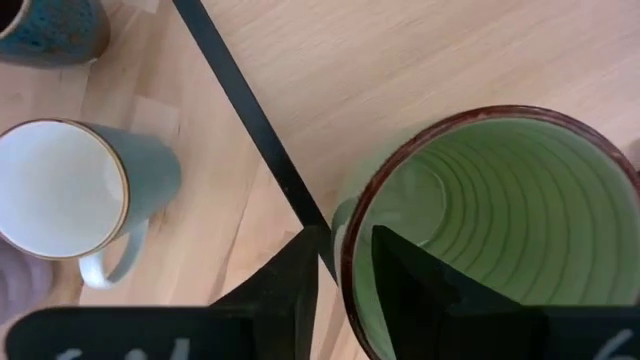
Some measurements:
Getting the handle located at (98, 280) to the green mug located at (505, 189) means moving it which way on screen, right or left?
A. right
B. left
-> A
Select farther or closer: relative to the camera, which way must the handle located at (98, 280) move to reach the green mug located at (505, 189)?
A. closer
B. farther
-> A
I need the gripper to get closer to the handle located at (98, 280). In the image, should it go down or up?
A. down
B. up
-> A
